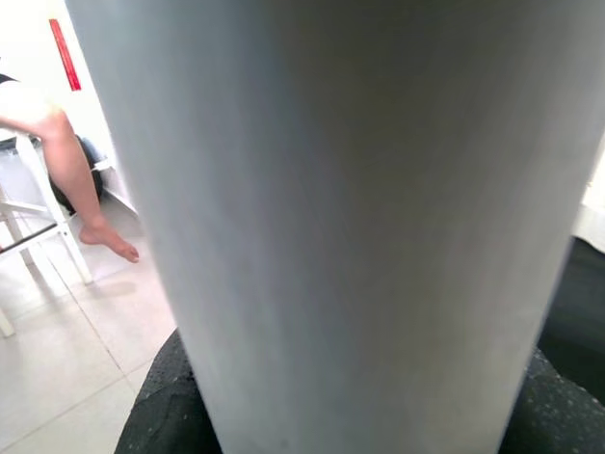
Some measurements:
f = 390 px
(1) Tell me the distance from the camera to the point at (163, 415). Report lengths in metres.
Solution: 0.063 metres
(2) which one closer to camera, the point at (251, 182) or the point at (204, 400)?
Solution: the point at (251, 182)
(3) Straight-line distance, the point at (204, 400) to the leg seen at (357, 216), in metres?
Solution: 0.043 metres
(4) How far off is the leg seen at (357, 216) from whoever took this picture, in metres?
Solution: 0.046 metres
